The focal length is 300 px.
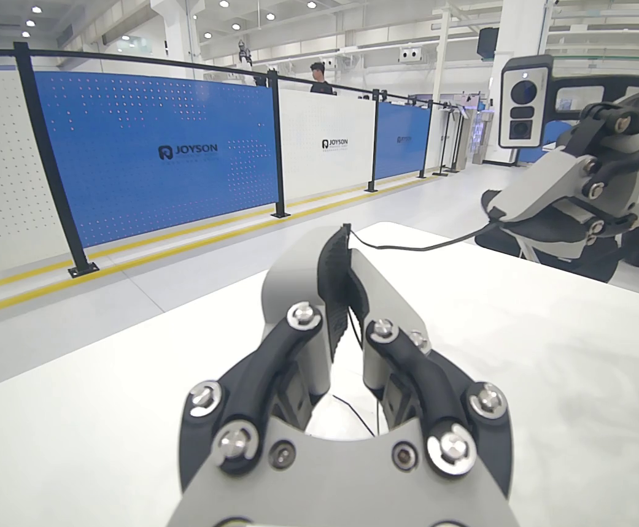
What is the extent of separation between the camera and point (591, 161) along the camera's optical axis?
0.433 feet

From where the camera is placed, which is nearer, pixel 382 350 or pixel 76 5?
pixel 382 350

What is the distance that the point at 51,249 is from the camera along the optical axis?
5.137 feet

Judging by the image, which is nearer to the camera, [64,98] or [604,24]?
[64,98]

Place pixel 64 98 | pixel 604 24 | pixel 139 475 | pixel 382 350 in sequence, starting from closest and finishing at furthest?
pixel 382 350
pixel 139 475
pixel 64 98
pixel 604 24

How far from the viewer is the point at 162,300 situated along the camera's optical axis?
1.49 metres

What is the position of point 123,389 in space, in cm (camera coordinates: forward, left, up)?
(31.1, 20.1, -13.0)

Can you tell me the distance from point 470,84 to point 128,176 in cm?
525.5

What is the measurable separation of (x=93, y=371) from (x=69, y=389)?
2.6 cm

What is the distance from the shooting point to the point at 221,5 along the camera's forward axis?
16.170 feet

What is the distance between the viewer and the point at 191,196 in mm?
2040

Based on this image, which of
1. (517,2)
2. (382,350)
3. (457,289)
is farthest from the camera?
(517,2)

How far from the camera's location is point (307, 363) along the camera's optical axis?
90 millimetres

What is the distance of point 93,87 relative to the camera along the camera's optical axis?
4.789ft

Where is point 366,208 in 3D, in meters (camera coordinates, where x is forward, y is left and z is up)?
(2.932, -0.477, 0.555)

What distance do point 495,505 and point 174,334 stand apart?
0.40 meters

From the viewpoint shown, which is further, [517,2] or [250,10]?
[250,10]

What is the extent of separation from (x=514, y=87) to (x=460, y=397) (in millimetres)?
249

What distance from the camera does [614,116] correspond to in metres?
0.12

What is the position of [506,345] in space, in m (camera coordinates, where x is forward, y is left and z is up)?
(0.355, -0.236, -0.104)

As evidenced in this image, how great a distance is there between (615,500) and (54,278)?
7.106 ft

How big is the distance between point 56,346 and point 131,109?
1.26 meters

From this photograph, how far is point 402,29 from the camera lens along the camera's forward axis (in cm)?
465.0
